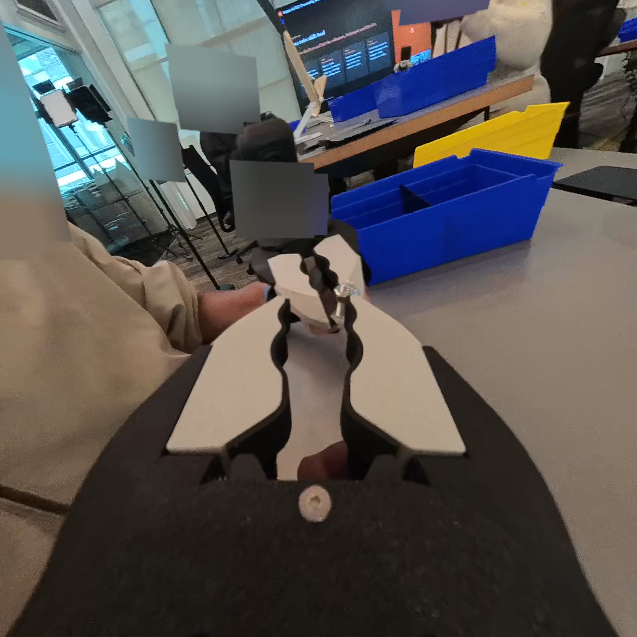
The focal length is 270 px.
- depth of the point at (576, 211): 17 in
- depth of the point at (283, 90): 149 in
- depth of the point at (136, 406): 11 in
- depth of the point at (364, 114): 50 in
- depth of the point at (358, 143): 27 in
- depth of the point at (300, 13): 110 in
